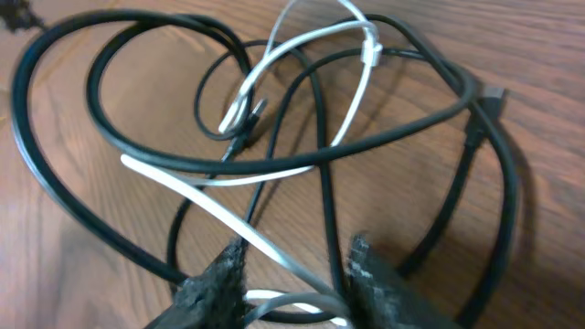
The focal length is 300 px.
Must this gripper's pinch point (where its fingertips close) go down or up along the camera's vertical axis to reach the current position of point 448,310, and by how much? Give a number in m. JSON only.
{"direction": "down", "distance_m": 0.022}

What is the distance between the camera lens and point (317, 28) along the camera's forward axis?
0.771 feet

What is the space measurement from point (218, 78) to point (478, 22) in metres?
0.204

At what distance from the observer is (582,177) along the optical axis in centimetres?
11.2

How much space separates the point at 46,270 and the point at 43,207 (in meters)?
0.096

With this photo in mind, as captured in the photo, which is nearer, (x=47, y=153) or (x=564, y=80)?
(x=564, y=80)

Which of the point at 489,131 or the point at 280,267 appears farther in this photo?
the point at 280,267

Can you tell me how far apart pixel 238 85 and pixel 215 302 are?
21.1 cm

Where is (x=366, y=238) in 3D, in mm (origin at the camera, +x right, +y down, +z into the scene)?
(36, 36, 141)

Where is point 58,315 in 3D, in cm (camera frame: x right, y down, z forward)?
(-17.9, 11.9, 22.8)

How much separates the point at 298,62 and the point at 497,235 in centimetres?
17.1

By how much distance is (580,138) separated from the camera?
118mm

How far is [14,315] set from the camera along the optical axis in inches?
10.14

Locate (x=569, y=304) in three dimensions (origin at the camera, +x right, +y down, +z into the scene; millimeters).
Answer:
(94, 48, 99)

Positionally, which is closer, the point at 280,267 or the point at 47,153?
the point at 280,267

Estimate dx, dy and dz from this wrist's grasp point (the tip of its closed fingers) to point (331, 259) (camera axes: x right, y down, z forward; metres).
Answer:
(0.020, 0.012, 0.049)

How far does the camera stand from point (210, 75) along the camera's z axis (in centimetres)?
28.2

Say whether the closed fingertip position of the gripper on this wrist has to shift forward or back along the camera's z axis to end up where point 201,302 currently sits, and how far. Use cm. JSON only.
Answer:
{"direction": "back", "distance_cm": 3.0}

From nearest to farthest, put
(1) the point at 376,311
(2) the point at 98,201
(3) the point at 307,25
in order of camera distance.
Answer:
(1) the point at 376,311 < (3) the point at 307,25 < (2) the point at 98,201

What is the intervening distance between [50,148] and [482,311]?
0.502 metres

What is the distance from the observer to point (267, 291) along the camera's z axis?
15.2 centimetres

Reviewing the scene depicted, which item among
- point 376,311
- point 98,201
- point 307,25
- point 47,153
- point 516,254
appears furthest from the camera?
point 47,153

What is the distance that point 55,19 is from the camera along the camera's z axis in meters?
0.551

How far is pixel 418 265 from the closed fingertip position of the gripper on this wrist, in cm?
6.3

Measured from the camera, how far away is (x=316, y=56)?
22.0 centimetres

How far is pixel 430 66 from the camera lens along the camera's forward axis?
16.8 cm
